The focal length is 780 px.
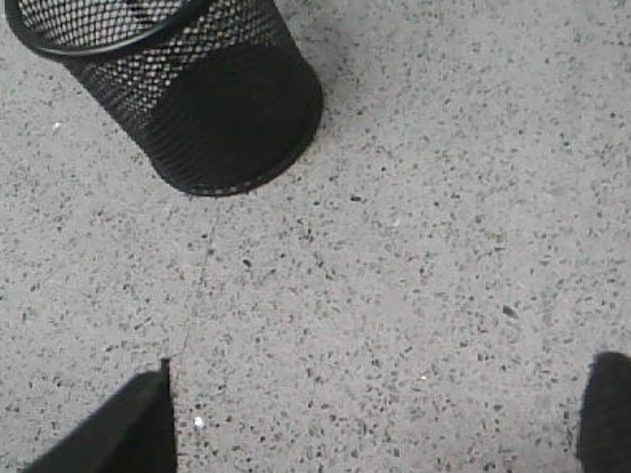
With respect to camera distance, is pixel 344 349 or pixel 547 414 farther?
pixel 344 349

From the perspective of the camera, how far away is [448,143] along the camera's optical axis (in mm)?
307

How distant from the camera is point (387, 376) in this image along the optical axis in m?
0.270

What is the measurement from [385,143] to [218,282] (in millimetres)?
87

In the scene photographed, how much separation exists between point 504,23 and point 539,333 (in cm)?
14.1

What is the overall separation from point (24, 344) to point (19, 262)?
0.129 feet

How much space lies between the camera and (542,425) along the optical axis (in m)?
0.245

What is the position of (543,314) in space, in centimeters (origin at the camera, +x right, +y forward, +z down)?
(7.8, 26.2, 2.6)

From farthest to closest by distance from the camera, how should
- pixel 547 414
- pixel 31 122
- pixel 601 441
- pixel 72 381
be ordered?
pixel 31 122, pixel 72 381, pixel 547 414, pixel 601 441

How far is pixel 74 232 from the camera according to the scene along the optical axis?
13.57 inches

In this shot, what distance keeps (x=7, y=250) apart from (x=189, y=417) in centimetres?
12.4

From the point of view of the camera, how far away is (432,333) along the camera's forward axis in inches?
10.69

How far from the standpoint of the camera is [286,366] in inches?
11.16

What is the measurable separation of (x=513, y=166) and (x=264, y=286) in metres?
0.106

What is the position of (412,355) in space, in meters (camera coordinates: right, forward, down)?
(0.034, 0.270, 0.041)

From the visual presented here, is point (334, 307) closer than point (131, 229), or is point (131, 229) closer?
point (334, 307)

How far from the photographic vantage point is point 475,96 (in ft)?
1.029

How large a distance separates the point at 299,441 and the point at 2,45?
0.903 feet

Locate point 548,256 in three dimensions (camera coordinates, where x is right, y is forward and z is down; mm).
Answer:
(82, 271, 7)

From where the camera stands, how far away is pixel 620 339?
0.819ft

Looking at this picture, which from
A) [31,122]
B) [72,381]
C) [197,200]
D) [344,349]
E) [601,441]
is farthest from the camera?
[31,122]

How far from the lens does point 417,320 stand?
0.904ft

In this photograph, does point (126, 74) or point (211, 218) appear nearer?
point (126, 74)
